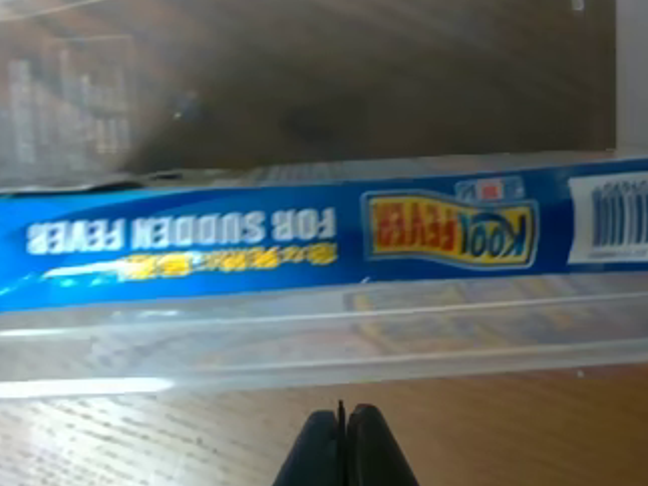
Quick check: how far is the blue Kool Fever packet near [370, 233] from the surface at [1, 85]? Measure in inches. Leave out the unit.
6.5
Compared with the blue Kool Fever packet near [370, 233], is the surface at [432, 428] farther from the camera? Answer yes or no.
yes
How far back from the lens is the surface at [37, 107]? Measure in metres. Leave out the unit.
0.228
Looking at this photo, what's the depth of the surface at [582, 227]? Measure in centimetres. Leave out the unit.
12.8
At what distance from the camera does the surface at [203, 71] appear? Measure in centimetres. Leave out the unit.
22.7
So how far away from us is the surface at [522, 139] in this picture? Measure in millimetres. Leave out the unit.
233
